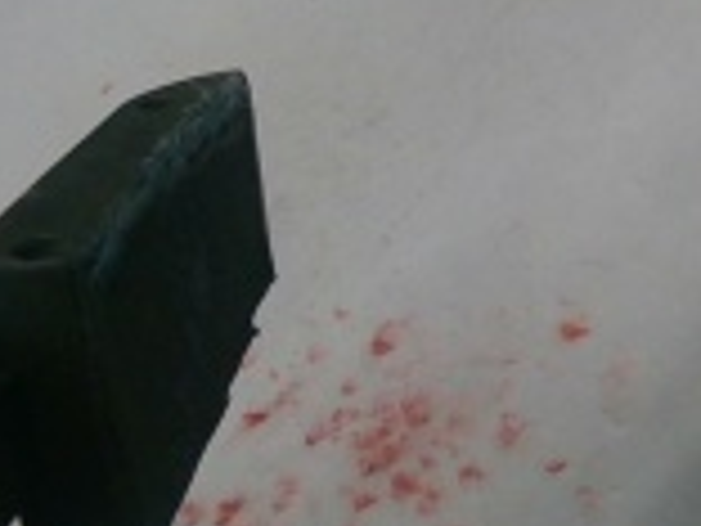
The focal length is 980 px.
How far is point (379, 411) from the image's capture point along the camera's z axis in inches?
6.23

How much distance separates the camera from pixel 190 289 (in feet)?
0.317

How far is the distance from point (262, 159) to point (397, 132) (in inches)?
1.16

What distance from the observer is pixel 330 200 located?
0.185 meters

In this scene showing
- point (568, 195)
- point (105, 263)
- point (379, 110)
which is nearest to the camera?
point (105, 263)

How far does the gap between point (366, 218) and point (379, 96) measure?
28 millimetres

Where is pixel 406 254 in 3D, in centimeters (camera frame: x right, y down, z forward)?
(1.0, -0.2, 17.1)

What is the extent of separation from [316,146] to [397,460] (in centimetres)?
6.8

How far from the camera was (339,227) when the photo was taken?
181 mm

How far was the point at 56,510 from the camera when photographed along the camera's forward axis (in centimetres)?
8.7

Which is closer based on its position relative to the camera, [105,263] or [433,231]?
[105,263]

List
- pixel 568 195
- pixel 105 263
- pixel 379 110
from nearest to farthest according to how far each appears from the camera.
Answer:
pixel 105 263, pixel 568 195, pixel 379 110

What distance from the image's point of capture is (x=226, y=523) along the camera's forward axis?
0.163 metres

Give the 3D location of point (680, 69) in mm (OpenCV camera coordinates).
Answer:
(57, -33, 160)

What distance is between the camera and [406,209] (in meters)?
0.176

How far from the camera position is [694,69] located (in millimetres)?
159

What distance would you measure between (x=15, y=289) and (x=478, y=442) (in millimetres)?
84

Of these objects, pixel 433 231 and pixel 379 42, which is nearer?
pixel 433 231

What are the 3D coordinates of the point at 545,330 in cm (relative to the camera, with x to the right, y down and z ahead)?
(3.0, 1.0, 15.0)

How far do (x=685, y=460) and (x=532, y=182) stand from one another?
56mm

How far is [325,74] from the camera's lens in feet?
0.666
